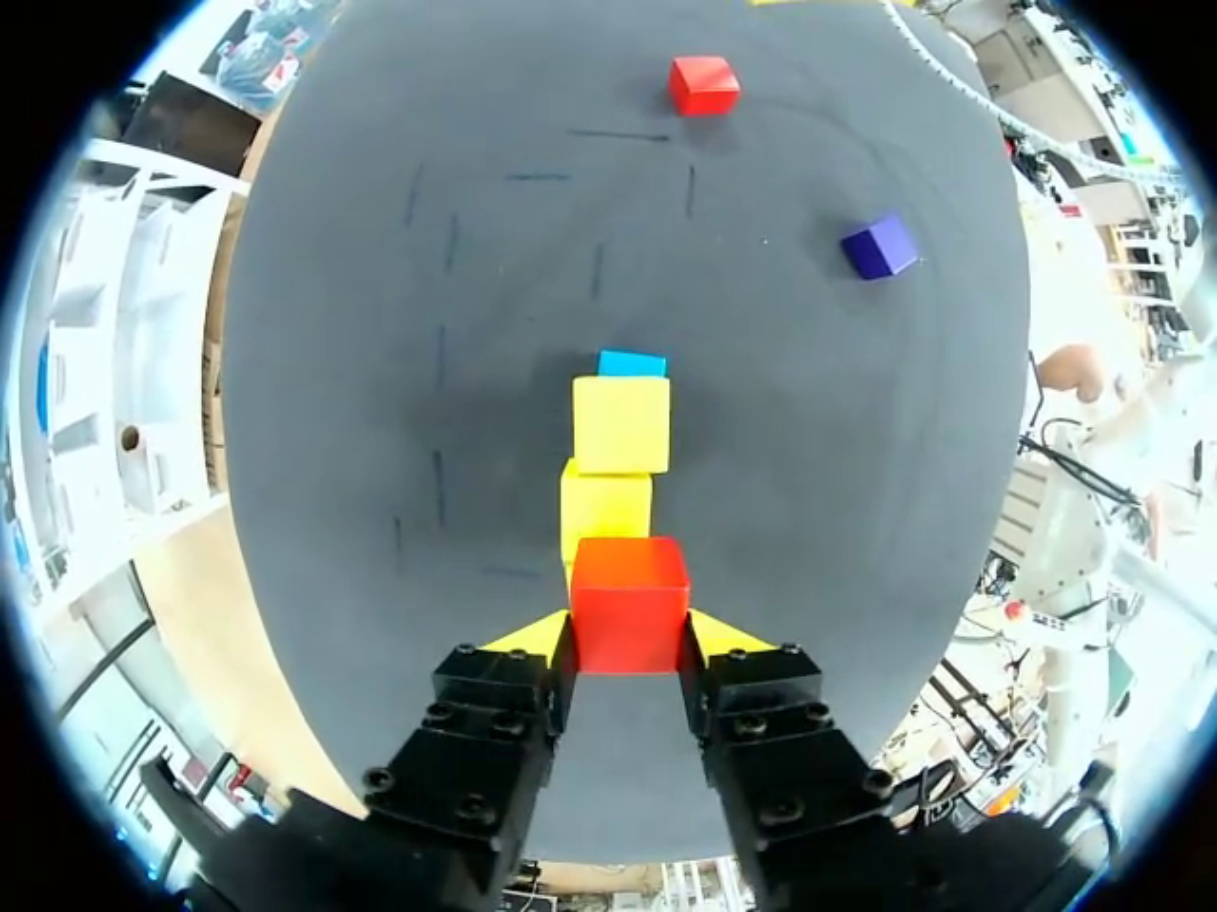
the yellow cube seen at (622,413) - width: 2.9 centimeters.
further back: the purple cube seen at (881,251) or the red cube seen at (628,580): The purple cube.
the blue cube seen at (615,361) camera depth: 20.0 centimeters.
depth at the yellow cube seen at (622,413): 12.4 centimeters.
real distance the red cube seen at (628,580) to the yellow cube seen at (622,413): 5.1 centimeters.
